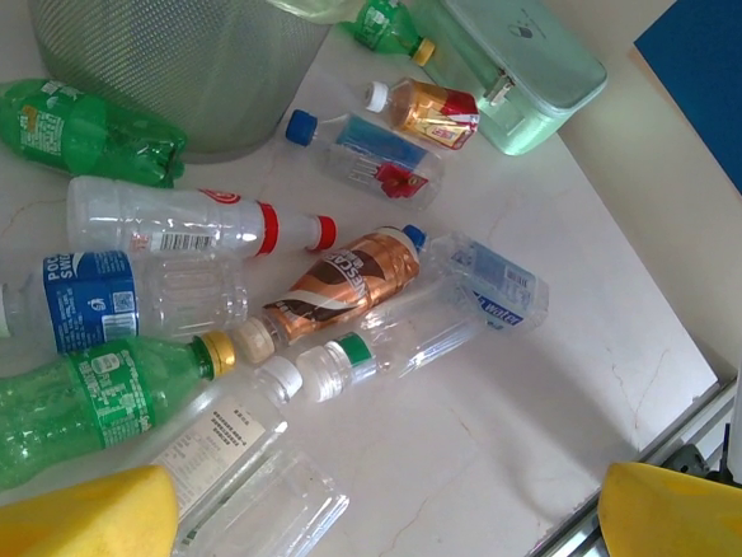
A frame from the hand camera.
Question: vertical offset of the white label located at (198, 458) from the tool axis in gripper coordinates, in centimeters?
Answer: 13.1 centimetres down

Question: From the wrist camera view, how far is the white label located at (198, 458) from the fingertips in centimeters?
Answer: 22.6 centimetres

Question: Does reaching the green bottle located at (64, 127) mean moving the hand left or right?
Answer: left

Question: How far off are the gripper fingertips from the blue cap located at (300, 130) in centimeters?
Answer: 43.6 centimetres

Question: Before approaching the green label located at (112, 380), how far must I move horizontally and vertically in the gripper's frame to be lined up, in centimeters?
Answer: 15.3 centimetres left, 8.8 centimetres down

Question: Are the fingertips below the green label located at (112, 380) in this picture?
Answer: yes

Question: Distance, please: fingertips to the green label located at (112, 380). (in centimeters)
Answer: 24.0 centimetres

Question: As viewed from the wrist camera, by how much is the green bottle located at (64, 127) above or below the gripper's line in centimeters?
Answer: 3.4 centimetres up

